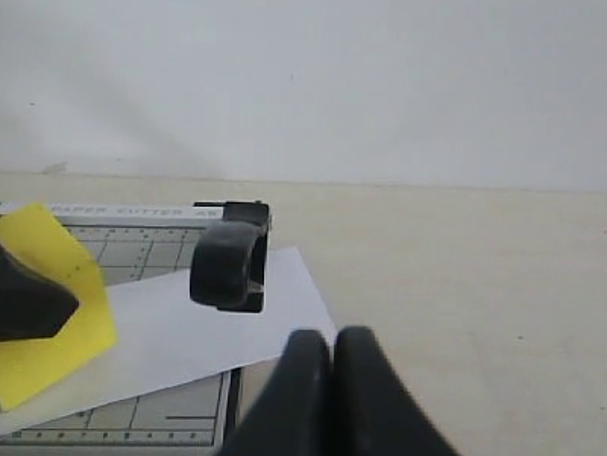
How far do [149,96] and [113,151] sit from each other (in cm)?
6.4

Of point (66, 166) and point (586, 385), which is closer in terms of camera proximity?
point (586, 385)

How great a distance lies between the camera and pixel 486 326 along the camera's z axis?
0.50 metres

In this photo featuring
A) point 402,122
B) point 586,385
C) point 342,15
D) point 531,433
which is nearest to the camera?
point 531,433

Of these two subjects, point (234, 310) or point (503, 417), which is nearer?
point (234, 310)

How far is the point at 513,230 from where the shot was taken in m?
0.61

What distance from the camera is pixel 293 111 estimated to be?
25.02 inches

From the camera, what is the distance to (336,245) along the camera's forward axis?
580 mm

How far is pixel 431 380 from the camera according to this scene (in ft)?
1.47

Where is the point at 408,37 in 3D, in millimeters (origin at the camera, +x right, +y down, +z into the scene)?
(86, -155, 597)

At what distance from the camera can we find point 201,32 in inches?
23.66

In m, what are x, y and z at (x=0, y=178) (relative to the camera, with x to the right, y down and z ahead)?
(-0.262, -0.044, 0.665)

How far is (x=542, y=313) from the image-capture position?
0.51m

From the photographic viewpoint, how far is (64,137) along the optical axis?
0.66 m

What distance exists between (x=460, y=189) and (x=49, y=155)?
0.36 metres

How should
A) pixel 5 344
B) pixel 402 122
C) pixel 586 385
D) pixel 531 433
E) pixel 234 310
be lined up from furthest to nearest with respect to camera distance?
pixel 402 122, pixel 586 385, pixel 531 433, pixel 5 344, pixel 234 310

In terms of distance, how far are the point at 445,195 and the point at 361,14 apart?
0.18 metres

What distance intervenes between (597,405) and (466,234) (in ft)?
0.65

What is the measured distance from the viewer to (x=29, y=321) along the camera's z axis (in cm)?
32.6

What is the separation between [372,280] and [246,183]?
18.3cm

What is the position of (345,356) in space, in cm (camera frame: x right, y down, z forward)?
(0.6, 1.8, 10.6)

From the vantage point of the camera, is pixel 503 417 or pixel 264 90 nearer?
pixel 503 417

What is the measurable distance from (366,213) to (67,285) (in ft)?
1.06
